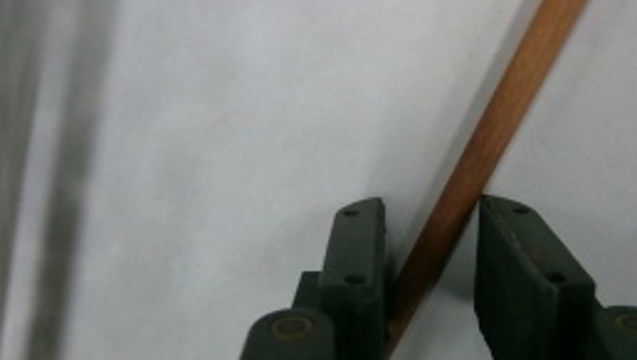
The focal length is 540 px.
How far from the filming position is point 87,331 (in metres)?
0.119

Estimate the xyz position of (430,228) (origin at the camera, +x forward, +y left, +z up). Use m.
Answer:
(0.106, -0.023, -0.010)

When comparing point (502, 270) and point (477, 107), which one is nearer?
point (502, 270)

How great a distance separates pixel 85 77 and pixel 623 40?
0.105 meters

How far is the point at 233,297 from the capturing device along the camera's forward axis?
11.4 centimetres

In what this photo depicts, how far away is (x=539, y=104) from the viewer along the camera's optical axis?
0.101 meters

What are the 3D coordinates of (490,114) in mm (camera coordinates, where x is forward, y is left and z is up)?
(102, -34, 13)

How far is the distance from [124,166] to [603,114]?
0.096 meters

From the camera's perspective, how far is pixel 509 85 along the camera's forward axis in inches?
3.98

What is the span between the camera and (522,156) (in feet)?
0.335

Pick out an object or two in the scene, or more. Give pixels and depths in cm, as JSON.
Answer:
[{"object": "thin brown chopstick", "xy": [507, 112], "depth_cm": 10.2}]

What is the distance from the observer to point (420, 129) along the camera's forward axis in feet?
0.343

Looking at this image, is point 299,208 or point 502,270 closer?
point 502,270

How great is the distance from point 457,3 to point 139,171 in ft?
0.233

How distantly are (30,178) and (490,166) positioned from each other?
0.304 feet

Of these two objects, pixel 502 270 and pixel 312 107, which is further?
pixel 312 107

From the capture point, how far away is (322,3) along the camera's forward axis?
105mm

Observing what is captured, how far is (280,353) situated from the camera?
64 millimetres
